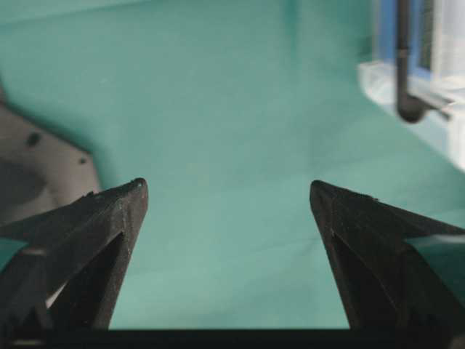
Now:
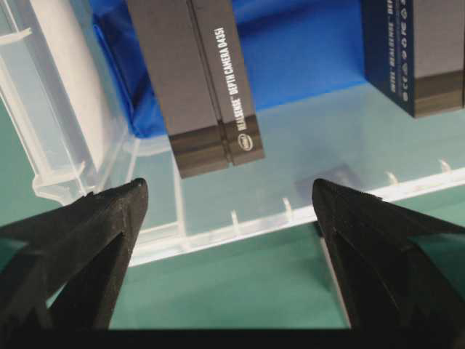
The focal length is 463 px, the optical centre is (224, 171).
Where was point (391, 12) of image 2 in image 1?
out of view
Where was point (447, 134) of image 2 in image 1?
out of view
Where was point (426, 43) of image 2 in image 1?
out of view
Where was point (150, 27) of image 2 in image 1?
out of view
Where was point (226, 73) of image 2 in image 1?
out of view
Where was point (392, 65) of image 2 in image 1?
out of view
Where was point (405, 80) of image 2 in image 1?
out of view
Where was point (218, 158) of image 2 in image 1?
out of view
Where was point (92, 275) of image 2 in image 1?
on the gripper
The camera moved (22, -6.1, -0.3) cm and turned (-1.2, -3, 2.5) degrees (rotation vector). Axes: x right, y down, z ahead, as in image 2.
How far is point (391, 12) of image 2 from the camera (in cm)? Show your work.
Match in image 1: out of view, so can't triangulate
Depth ≈ 28.9 cm
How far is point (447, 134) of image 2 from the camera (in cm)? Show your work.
Match in image 1: out of view, so can't triangulate
Depth ≈ 28.5 cm
